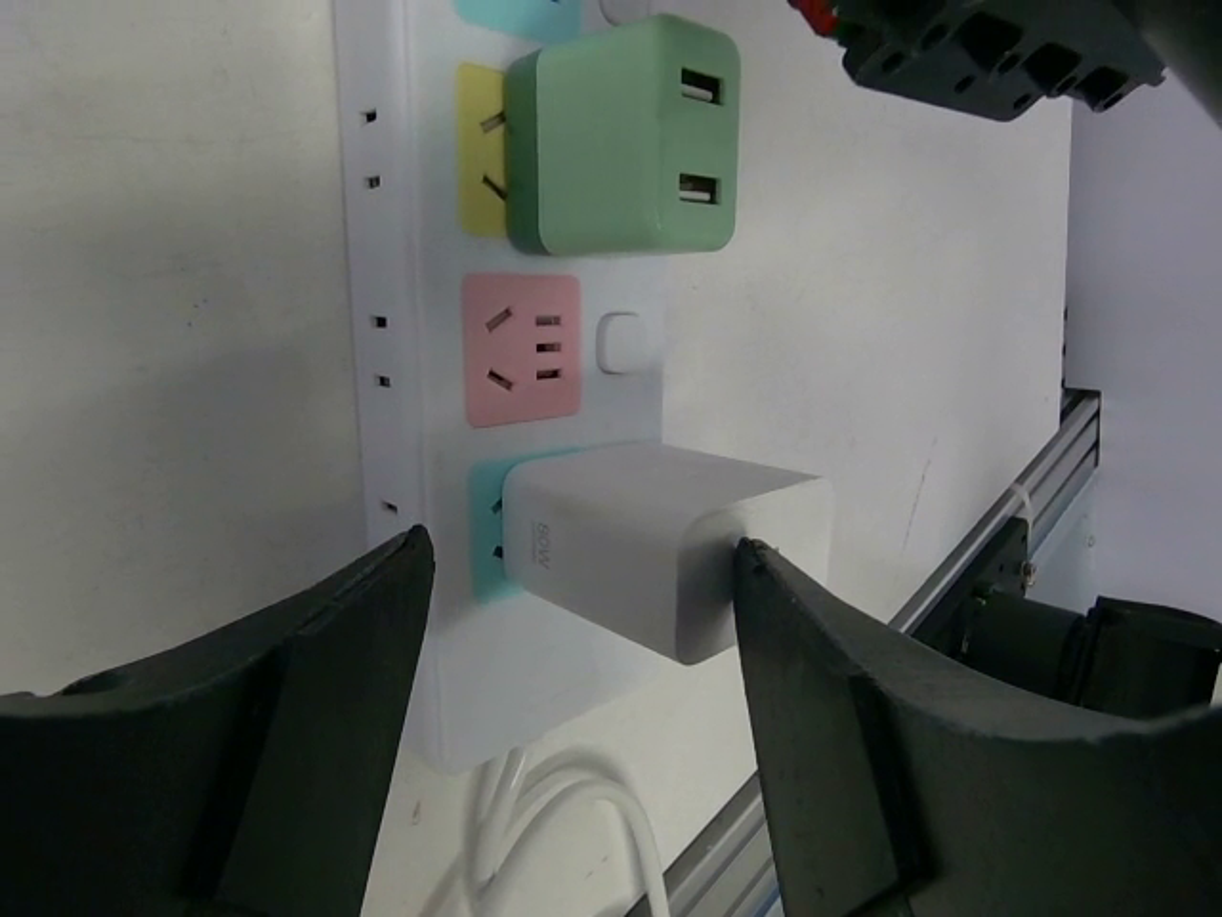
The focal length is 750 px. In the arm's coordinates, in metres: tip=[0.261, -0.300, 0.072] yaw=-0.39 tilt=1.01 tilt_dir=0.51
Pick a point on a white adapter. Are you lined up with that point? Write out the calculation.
White adapter: pixel (659, 545)
Going straight down, the gripper lands at: (578, 552)
Error right in the image ~ 0.003 m
Error up in the image ~ 0.005 m
Image right, in the arm's axes = (cos(yaw), sin(yaw)) = (cos(-0.39), sin(-0.39)) = (0.925, -0.380)
Image up, in the arm's axes = (-sin(yaw), cos(yaw)) = (0.380, 0.925)
Move = error right * image right + error up * image up = 0.003 * (0.925, -0.380) + 0.005 * (0.380, 0.925) = (0.005, 0.003) m
Goal = tip + move = (0.261, -0.300) + (0.005, 0.003) = (0.266, -0.297) m
Length of the move = sqrt(0.005**2 + 0.003**2) = 0.006 m
Lined up (within 0.02 m)? 0.006 < 0.02, so yes
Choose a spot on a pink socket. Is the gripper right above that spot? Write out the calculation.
Pink socket: pixel (520, 350)
Going straight down, the gripper lands at: (578, 552)
Error right in the image ~ 0.008 m, ignoring height (the point only appears left of the landing spot because of the viewpoint)
Error up in the image ~ 0.039 m
Image right, in the arm's axes = (cos(yaw), sin(yaw)) = (cos(-0.39), sin(-0.39)) = (0.925, -0.380)
Image up, in the arm's axes = (-sin(yaw), cos(yaw)) = (0.380, 0.925)
Move = error right * image right + error up * image up = 0.008 * (0.925, -0.380) + 0.039 * (0.380, 0.925) = (0.022, 0.033) m
Goal = tip + move = (0.261, -0.300) + (0.022, 0.033) = (0.283, -0.267) m
Length of the move = sqrt(0.022**2 + 0.033**2) = 0.040 m
Lined up (within 0.02 m)? 0.040 >= 0.02, so no
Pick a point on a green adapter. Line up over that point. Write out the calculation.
Green adapter: pixel (611, 134)
Going straight down, the gripper lands at: (578, 552)
Error right in the image ~ 0.004 m
Error up in the image ~ 0.079 m
Image right, in the arm's axes = (cos(yaw), sin(yaw)) = (cos(-0.39), sin(-0.39)) = (0.925, -0.380)
Image up, in the arm's axes = (-sin(yaw), cos(yaw)) = (0.380, 0.925)
Move = error right * image right + error up * image up = 0.004 * (0.925, -0.380) + 0.079 * (0.380, 0.925) = (0.034, 0.072) m
Goal = tip + move = (0.261, -0.300) + (0.034, 0.072) = (0.295, -0.228) m
Length of the move = sqrt(0.034**2 + 0.072**2) = 0.080 m
Already lined up (within 0.02 m)? 0.080 >= 0.02, so no
